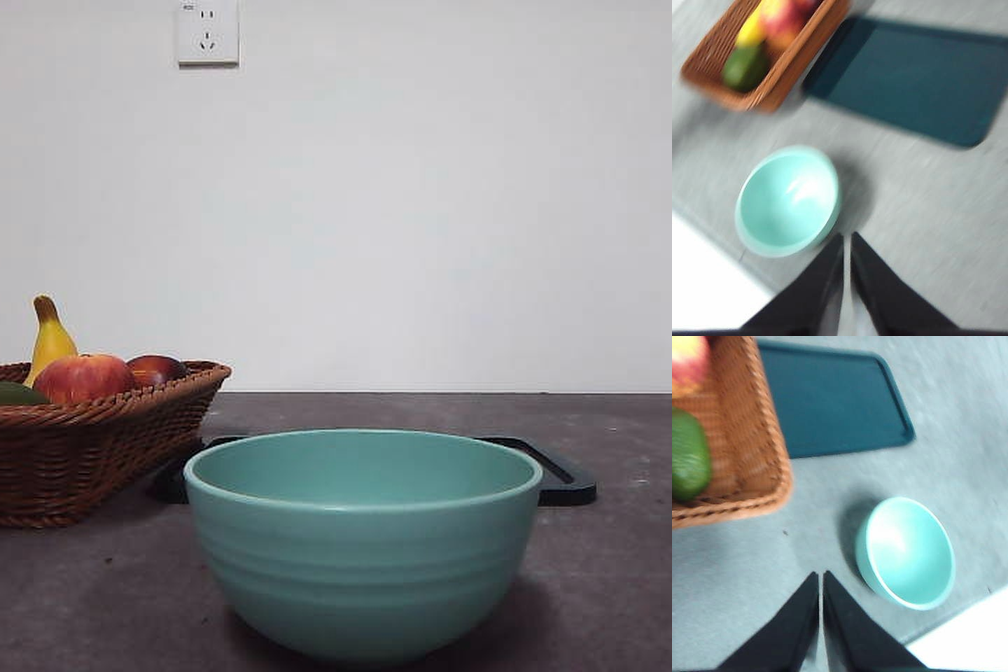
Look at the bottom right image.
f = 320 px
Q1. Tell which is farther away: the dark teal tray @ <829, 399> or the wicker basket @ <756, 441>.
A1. the dark teal tray

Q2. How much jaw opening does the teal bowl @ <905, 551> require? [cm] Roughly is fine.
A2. 12 cm

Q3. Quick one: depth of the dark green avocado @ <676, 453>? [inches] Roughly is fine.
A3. 10 in

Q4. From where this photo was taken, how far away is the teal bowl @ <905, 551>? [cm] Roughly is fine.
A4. 41 cm

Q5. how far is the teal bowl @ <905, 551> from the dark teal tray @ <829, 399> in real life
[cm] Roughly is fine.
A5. 23 cm

